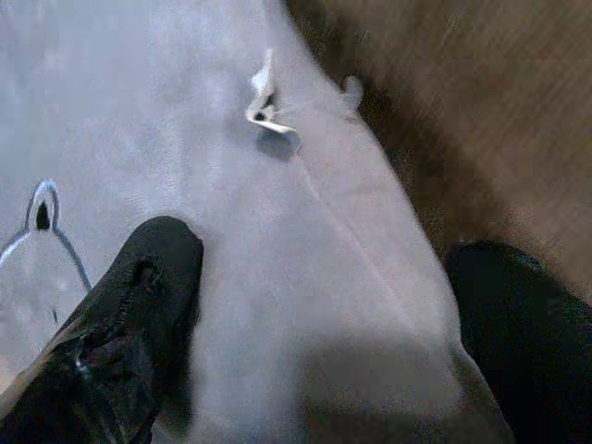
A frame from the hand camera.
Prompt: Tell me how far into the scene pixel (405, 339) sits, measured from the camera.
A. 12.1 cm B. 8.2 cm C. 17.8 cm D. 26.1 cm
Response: B.

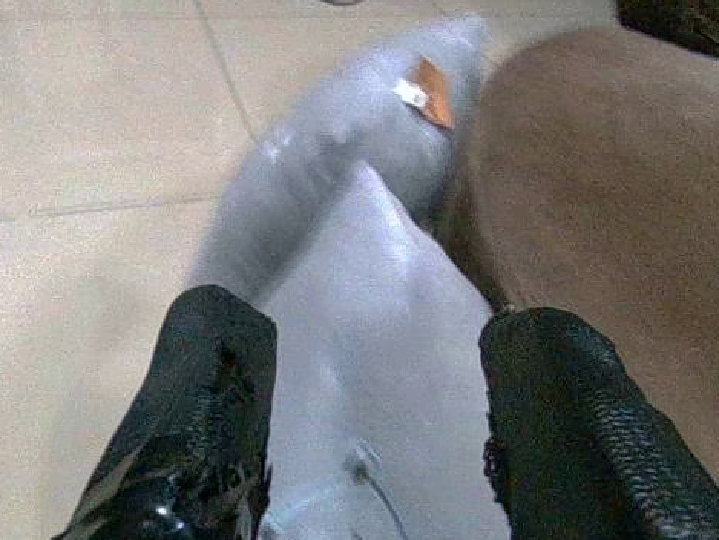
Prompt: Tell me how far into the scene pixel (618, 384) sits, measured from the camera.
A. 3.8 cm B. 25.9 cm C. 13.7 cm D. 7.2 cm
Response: D.

